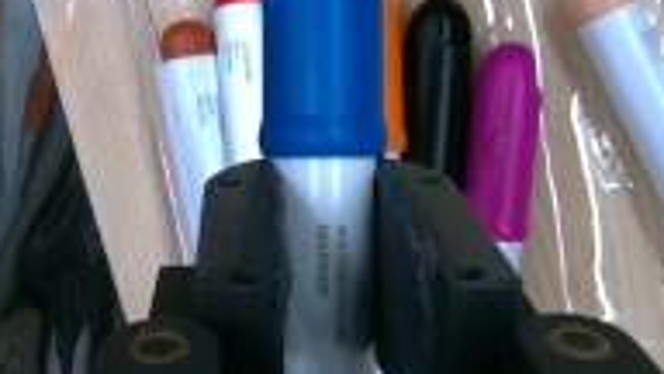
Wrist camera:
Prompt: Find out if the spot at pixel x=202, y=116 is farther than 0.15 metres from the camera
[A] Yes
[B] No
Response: [A] Yes

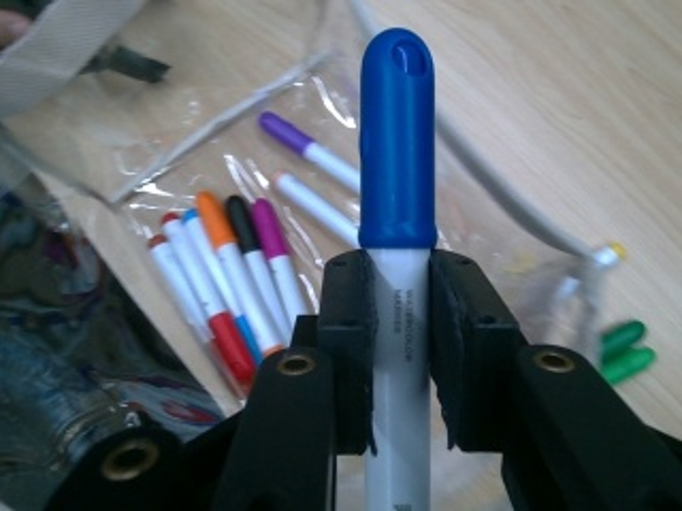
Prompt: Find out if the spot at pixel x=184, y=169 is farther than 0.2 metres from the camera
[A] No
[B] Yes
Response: [B] Yes

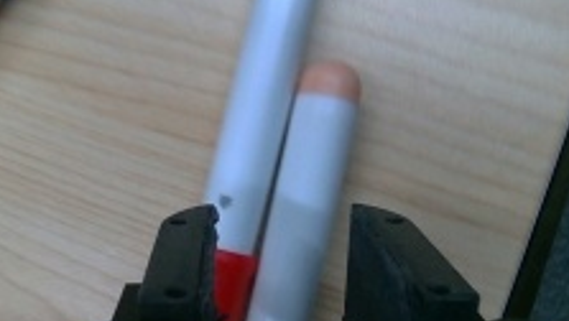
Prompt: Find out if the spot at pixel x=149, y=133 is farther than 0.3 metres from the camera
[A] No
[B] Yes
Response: [A] No

